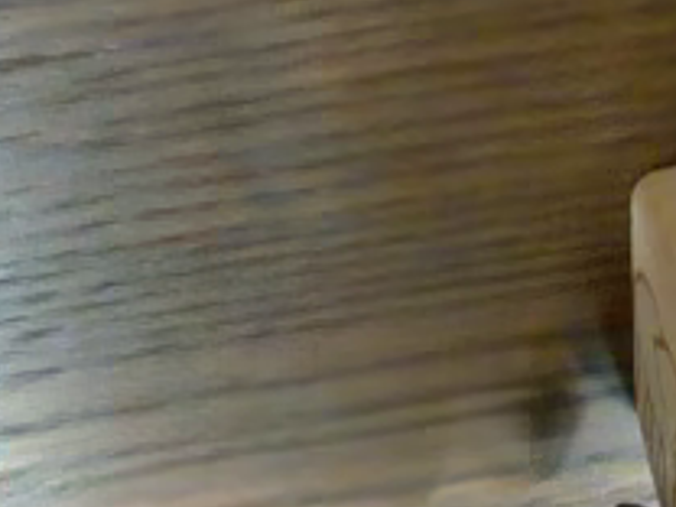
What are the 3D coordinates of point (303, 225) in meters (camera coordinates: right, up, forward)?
(-0.002, 0.002, 0.079)

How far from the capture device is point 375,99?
0.07 metres

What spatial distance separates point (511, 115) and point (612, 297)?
2.0 cm

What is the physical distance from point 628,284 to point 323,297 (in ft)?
0.08

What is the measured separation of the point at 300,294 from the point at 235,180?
0.039 feet

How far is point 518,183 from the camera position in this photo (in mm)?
76

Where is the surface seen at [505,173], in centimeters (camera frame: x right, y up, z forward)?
(1.2, 0.6, 7.6)

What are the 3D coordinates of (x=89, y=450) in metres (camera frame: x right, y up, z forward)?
(-0.021, -0.017, 0.096)

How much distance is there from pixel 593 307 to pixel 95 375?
4.0 centimetres

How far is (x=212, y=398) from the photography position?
0.09 meters

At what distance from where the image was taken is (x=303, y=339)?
8.7cm

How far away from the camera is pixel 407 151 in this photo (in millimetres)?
75

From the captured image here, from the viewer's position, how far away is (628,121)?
0.237ft

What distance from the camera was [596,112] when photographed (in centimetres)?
7.2

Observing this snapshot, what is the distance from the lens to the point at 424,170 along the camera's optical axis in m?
0.08

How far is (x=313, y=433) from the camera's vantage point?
0.10 metres

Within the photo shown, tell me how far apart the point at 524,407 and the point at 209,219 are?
0.03m

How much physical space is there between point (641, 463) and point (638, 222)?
0.03 metres
